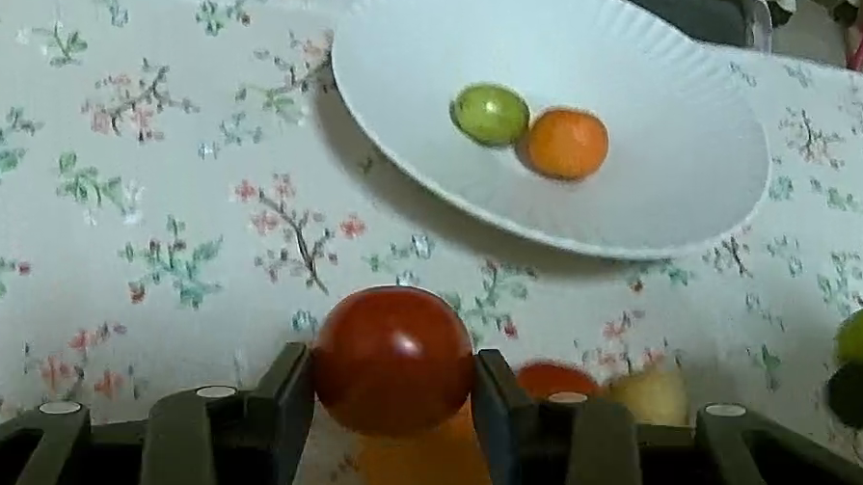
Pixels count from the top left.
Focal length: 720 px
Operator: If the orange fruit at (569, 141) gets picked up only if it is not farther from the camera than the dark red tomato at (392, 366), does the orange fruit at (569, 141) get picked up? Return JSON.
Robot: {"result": "no"}
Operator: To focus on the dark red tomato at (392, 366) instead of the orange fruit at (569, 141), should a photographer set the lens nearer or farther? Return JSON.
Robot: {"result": "nearer"}
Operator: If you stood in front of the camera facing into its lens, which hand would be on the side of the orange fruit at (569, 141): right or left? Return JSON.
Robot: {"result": "left"}
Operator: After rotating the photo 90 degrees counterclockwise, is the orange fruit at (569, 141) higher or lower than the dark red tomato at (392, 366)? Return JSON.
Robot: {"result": "higher"}
